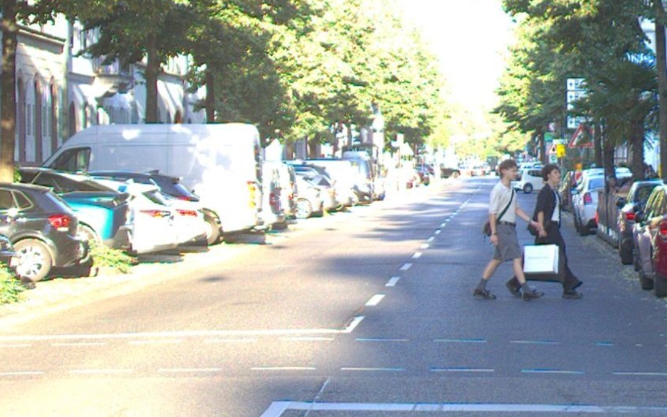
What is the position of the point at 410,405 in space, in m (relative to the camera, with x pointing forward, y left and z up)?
(17.90, -0.50, -1.28)

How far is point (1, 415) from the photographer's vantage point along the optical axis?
683 inches

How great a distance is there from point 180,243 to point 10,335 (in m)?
20.8

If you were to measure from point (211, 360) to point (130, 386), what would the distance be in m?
3.08

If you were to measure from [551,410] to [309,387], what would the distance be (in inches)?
88.8

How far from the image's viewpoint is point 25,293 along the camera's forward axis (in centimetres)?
3316

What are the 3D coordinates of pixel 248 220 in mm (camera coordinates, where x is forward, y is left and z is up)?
(58737, 1818, -269)

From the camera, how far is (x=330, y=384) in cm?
1946

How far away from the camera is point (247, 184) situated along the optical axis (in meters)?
58.7

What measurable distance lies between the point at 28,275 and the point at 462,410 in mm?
16478

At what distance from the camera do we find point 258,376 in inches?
798

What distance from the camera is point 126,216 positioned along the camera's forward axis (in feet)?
147

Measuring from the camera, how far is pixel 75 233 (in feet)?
131

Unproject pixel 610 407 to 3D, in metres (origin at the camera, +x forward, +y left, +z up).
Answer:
(17.91, -1.82, -1.30)

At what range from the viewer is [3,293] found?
107 ft

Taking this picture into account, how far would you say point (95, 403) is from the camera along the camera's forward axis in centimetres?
1801
